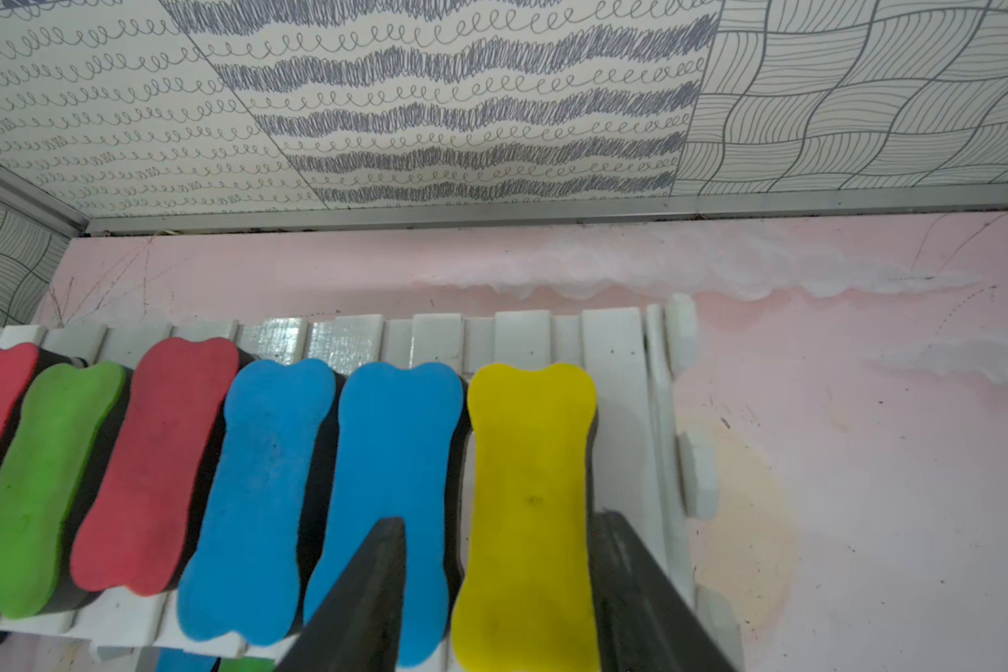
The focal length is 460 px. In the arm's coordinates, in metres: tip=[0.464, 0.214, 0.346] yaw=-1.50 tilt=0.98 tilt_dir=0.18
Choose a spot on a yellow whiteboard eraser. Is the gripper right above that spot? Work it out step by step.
Yellow whiteboard eraser: at (529, 443)
Going straight down, the gripper lands at: (507, 541)
Offset right in the image ≈ 0.007 m
Offset up in the image ≈ 0.022 m
Image right, in the arm's axes = (cos(yaw), sin(yaw)) = (cos(-1.50), sin(-1.50)) = (0.071, -0.997)
Image up, in the arm's axes = (-sin(yaw), cos(yaw)) = (0.997, 0.071)
Move = offset right × image right + offset up × image up = 0.007 × (0.071, -0.997) + 0.022 × (0.997, 0.071) = (0.022, -0.005) m
Target = tip + move = (0.464, 0.214) + (0.022, -0.005) = (0.486, 0.209) m
Length of the move = √(0.022² + (-0.005)²) = 0.023 m
Lined up (within 0.02 m)? 0.023 ≥ 0.02, so no
